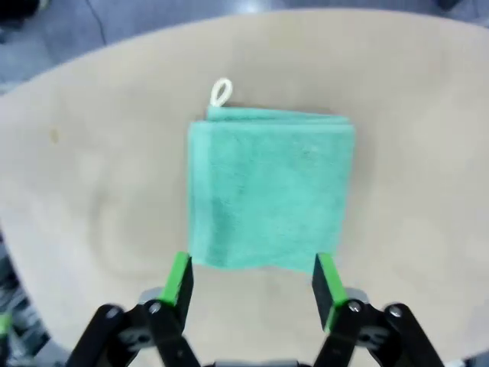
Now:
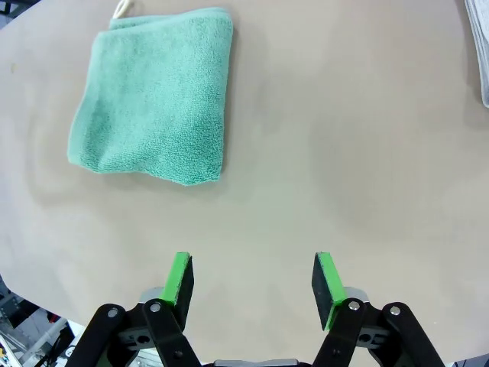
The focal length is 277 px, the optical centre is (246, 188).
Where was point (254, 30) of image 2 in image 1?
[368, 138]
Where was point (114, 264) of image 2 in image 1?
[214, 329]
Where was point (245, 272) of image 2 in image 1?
hidden
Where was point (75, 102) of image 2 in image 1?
[168, 190]
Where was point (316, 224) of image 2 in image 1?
[399, 282]
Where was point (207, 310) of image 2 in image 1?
[304, 351]
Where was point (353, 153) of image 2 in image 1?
[429, 232]
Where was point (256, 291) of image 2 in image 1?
hidden
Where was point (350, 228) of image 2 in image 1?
[420, 281]
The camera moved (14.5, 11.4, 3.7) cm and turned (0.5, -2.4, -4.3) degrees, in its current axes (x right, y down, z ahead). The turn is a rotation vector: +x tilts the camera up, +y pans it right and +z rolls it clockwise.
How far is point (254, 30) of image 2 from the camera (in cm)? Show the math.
In image 1: (368, 138)
Lens distortion: too large to triangulate
Estimated depth ≈ 24.5 cm
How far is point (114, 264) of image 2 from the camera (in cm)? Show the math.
In image 1: (214, 329)
Lens distortion: too large to triangulate
Estimated depth ≈ 36.9 cm
